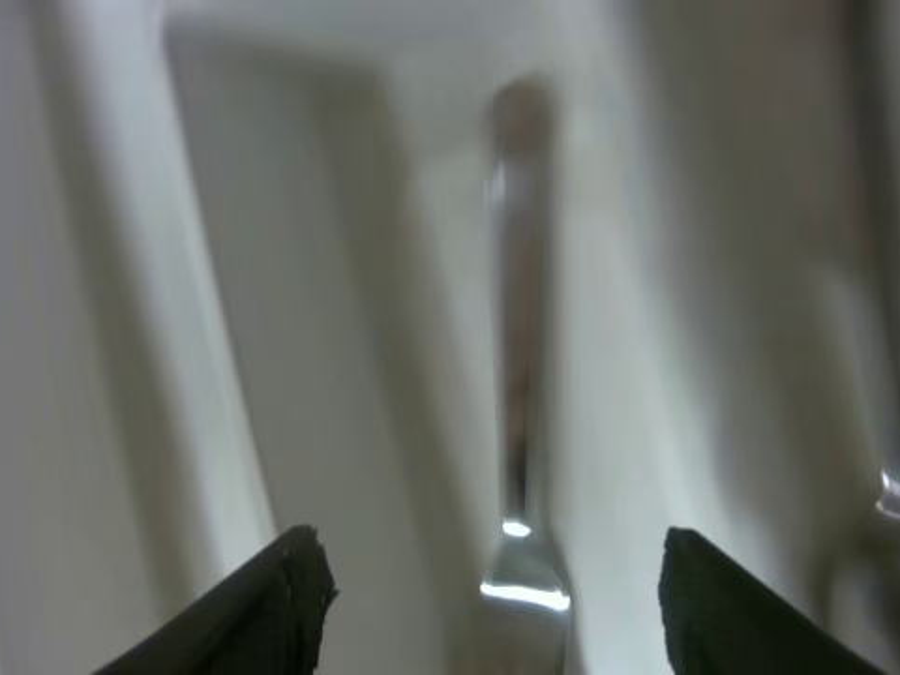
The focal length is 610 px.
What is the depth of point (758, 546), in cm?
14.8
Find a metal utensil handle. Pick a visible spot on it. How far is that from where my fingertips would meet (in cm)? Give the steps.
Where the fingertips would meet: at (486, 558), depth: about 9.5 cm
Metal utensil handle: at (520, 111), depth: about 16.7 cm
Ahead = object depth - fingertip depth = 16.7 - 9.5 = 7.2 cm
Right of the fingertips: about 0.9 cm
Down from the fingertips: about -9.6 cm
Straight-line distance = sqrt(ahead^2 + right^2 + down^2) = sqrt(7.2^2 + 0.9^2 + (-9.6)^2) = 12.0 cm
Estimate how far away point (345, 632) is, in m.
0.166
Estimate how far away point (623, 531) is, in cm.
16.2
